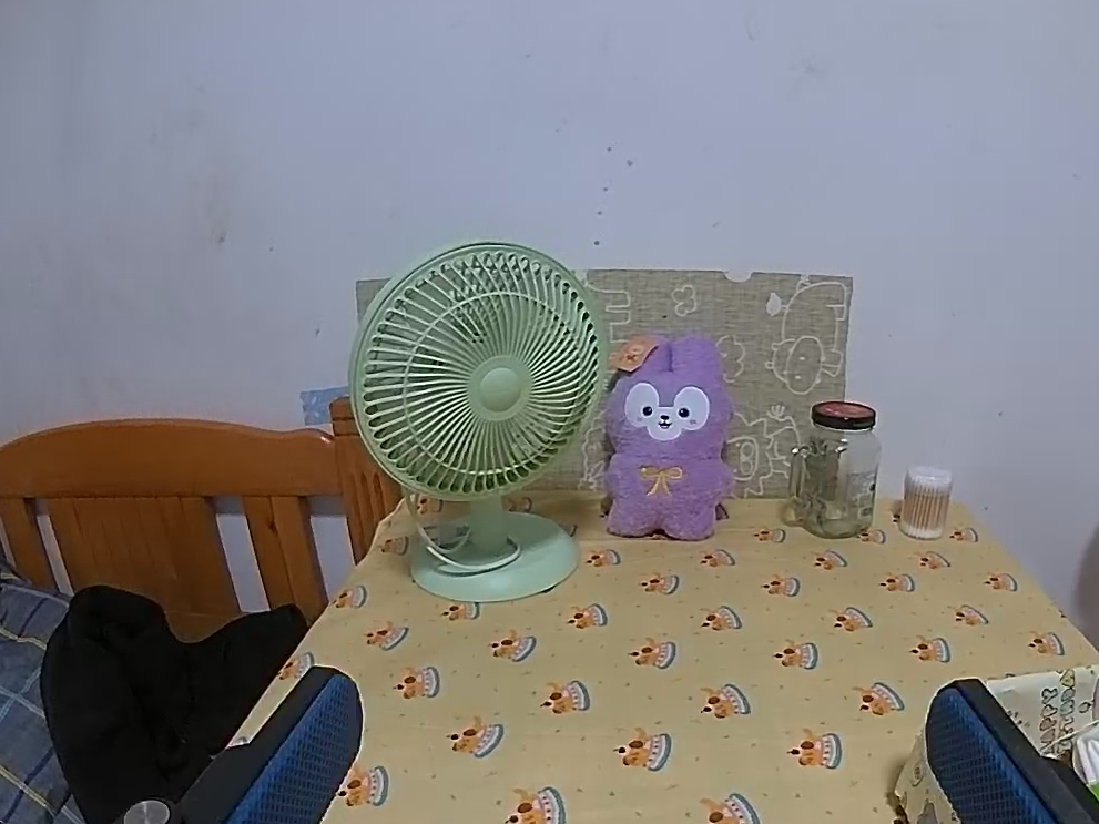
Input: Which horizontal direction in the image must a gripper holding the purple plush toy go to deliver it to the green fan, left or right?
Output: left
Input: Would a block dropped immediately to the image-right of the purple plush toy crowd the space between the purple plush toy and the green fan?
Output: no
